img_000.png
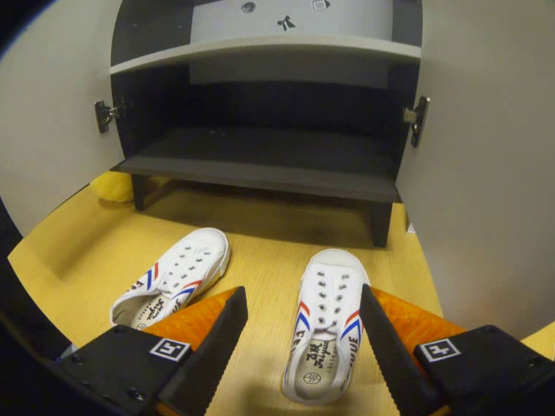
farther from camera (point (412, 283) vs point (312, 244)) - point (312, 244)
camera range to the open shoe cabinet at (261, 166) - 0.325 m
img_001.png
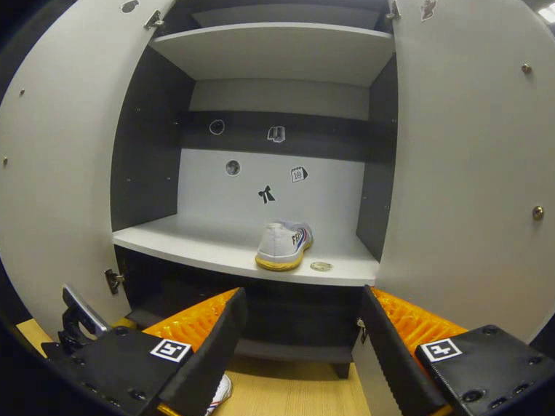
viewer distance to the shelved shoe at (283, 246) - 0.327 m
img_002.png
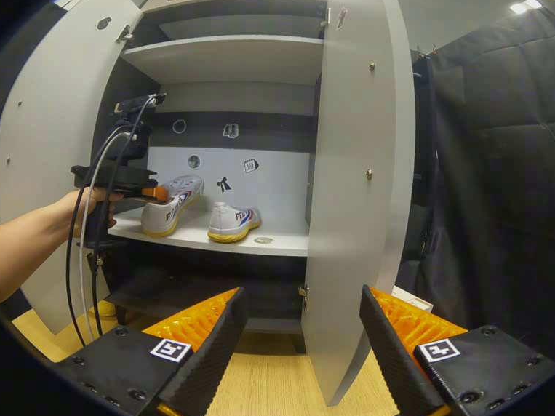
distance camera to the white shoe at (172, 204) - 0.407 m
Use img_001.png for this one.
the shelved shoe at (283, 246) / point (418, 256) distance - 0.184 m
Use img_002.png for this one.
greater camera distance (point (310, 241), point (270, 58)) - point (270, 58)
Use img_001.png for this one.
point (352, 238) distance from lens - 0.539 m
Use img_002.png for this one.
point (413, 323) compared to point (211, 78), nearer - point (413, 323)
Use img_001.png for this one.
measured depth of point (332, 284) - 0.324 m
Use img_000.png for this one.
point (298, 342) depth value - 0.185 m
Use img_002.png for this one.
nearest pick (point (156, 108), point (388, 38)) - point (388, 38)
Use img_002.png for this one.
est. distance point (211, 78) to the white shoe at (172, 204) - 0.444 m
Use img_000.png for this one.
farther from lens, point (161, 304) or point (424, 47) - point (161, 304)
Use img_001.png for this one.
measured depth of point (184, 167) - 0.600 m
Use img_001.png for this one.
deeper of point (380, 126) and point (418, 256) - point (380, 126)
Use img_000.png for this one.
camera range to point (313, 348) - 0.185 m
